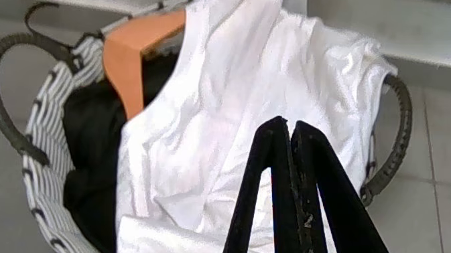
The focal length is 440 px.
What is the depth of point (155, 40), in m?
0.481
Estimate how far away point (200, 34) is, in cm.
48.9
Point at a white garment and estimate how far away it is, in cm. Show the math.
Pixel: (267, 65)
Edges: (116, 210), (358, 35)
Size in pixels = √((358 − 116)² + (210 − 35)²) = 299 px
Physical size ≈ 31.1 cm
Depth = focal length × physical size / size in pixels = 440 × 31.1 / 299 = 45.8 cm
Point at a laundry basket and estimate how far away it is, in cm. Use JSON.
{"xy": [77, 71], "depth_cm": 48.3}
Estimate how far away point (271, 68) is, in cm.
48.9
